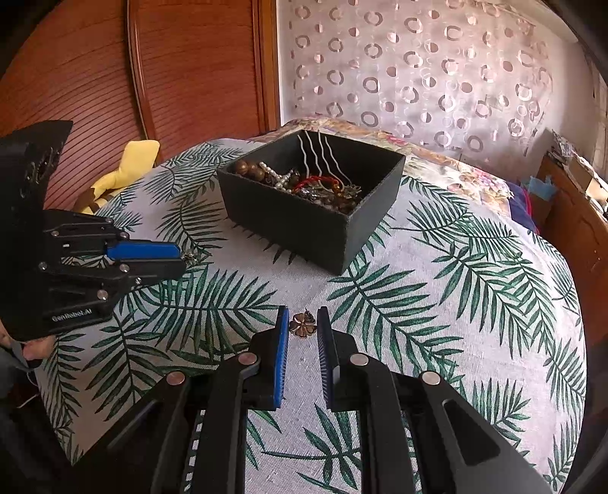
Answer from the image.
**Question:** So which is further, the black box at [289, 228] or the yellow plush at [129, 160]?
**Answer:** yellow plush

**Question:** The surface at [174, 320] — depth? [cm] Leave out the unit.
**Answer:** 14.8

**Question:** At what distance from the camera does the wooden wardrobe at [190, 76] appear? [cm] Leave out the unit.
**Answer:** 67.8

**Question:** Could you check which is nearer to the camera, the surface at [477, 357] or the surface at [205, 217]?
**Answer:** surface at [477, 357]

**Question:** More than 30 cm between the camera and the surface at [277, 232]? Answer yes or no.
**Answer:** No.

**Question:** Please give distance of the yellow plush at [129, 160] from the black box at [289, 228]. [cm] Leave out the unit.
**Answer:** 58.2

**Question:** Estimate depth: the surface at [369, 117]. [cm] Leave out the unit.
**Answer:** 169.8

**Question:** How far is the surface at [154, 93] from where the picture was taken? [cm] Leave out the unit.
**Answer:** 58.5

